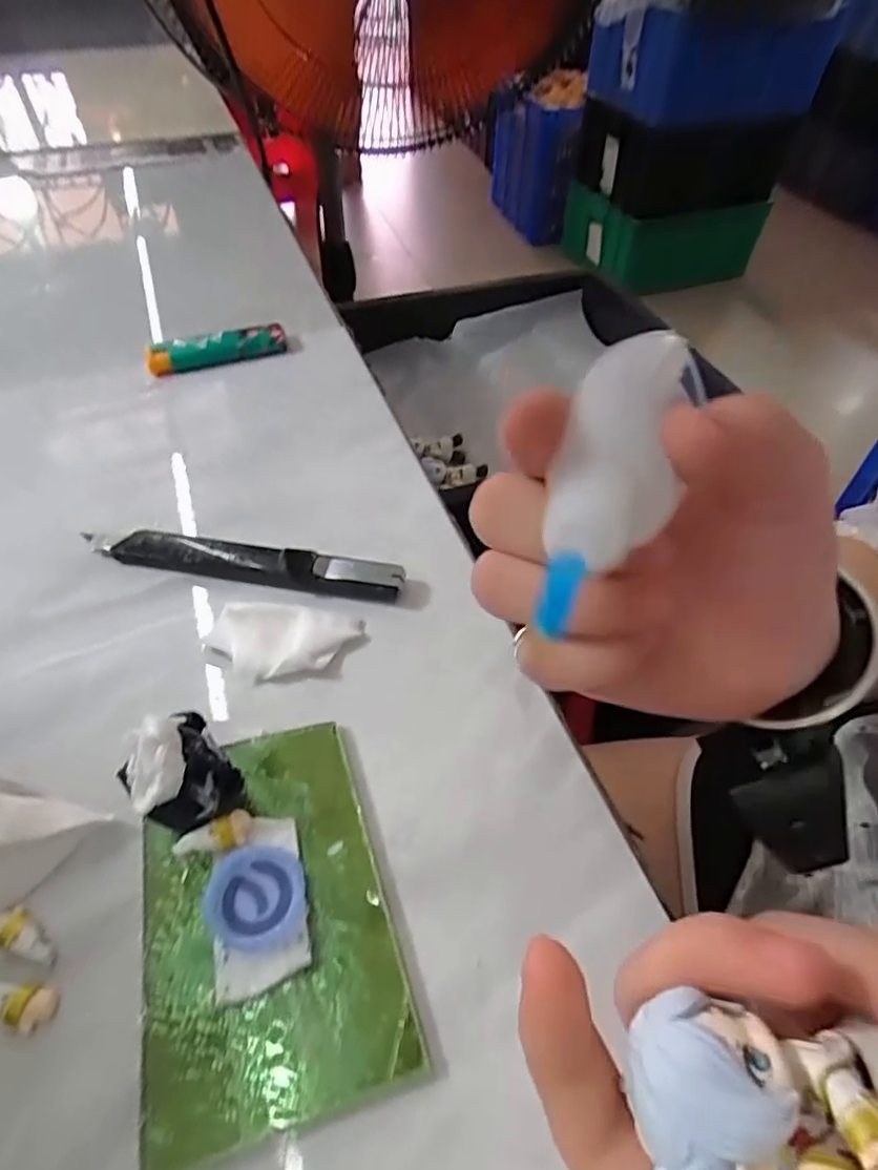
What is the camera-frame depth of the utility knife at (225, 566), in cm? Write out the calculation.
Opposite edges: (83, 537), (403, 586)
Actual size parallel to the image plane ≈ 13.5 cm
Size in the image = sqrt((403 - 83)^2 + (586 - 537)^2) = 324 px
Focal length ≈ 620 px
Distance from the camera = focal length * actual size / size in the image = 620 * 13.5 / 324 = 25.8 cm
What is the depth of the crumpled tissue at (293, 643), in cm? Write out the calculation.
Opposite edges: (203, 638), (364, 637)
Actual size parallel to the image plane ≈ 6.1 cm
Size in the image = sqrt((364 - 203)^2 + (638 - 637)^2) = 161 px
Distance from the camera = focal length * actual size / size in the image = 620 * 6.1 / 161 = 23.5 cm
